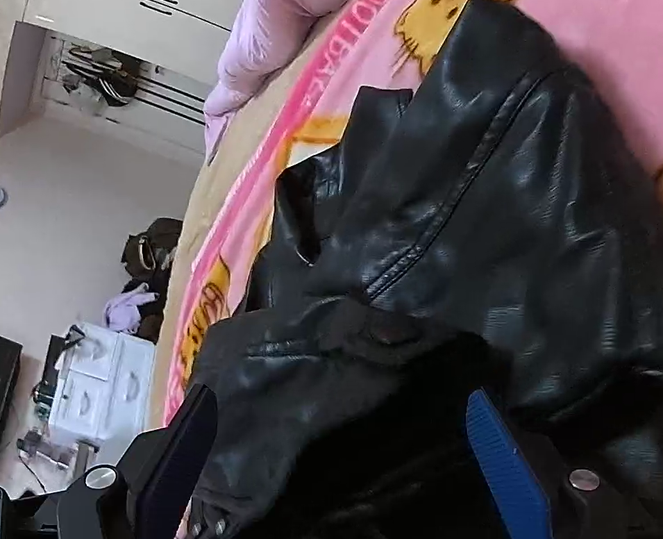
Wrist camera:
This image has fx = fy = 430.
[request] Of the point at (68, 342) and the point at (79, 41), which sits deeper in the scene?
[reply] point at (79, 41)
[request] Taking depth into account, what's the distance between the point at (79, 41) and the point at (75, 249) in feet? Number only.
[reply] 5.4
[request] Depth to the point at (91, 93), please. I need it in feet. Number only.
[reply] 9.5
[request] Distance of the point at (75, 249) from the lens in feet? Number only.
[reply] 7.8
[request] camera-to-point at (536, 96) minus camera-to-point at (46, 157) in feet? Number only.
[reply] -8.4
